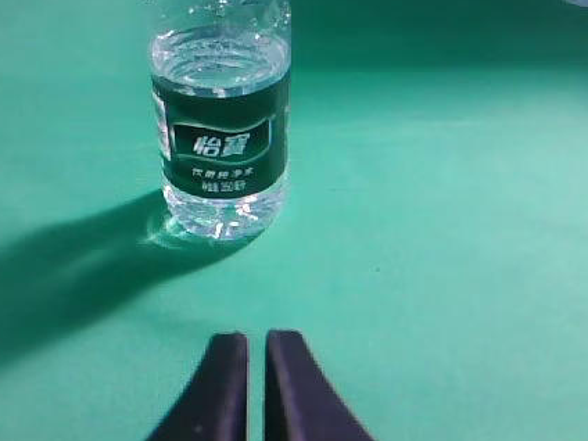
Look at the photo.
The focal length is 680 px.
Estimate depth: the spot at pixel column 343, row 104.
41.9 cm
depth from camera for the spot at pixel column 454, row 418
25.8 cm
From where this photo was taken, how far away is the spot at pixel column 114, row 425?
25.0 cm
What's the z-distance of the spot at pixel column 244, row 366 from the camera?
10.3 cm
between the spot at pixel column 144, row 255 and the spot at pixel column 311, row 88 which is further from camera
the spot at pixel column 311, row 88
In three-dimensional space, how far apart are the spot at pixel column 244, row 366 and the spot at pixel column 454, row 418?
17.5 cm
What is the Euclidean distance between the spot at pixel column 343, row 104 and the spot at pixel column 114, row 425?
24.3 cm
